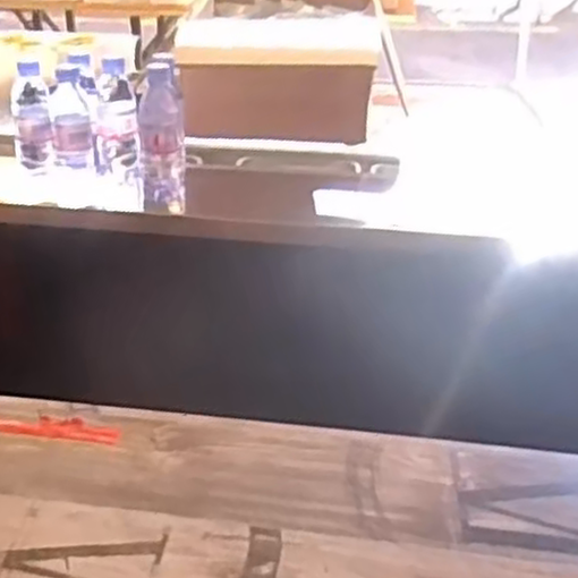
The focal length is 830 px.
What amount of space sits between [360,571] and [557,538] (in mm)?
183

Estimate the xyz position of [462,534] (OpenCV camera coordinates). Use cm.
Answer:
(15.0, 21.7, 75.1)

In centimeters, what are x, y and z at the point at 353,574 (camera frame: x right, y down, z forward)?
(5.2, 23.9, 70.0)

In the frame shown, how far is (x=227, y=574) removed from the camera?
2.270 feet

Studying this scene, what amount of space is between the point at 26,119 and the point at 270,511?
70.6 centimetres

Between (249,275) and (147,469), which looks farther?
(249,275)

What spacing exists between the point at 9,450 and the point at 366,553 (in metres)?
0.369

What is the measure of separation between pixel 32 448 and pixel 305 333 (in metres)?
0.530

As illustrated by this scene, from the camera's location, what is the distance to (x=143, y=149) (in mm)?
1190

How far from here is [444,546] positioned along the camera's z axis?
2.421ft

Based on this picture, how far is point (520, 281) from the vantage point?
114.0cm

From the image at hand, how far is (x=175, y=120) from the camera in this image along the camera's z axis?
1.129m

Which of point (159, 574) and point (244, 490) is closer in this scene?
point (159, 574)

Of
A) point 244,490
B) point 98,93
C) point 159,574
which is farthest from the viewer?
point 98,93

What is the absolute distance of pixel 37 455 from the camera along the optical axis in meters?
0.811

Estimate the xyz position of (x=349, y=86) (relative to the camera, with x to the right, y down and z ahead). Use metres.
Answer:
(0.088, -0.309, 1.315)

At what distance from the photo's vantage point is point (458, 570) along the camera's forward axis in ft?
2.343

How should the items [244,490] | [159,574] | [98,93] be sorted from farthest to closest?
1. [98,93]
2. [244,490]
3. [159,574]

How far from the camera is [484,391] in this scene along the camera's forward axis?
1.198 metres

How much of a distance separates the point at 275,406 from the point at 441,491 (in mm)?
541

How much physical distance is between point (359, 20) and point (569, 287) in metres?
0.571

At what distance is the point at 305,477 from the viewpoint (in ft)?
2.638

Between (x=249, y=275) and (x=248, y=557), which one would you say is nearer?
(x=248, y=557)
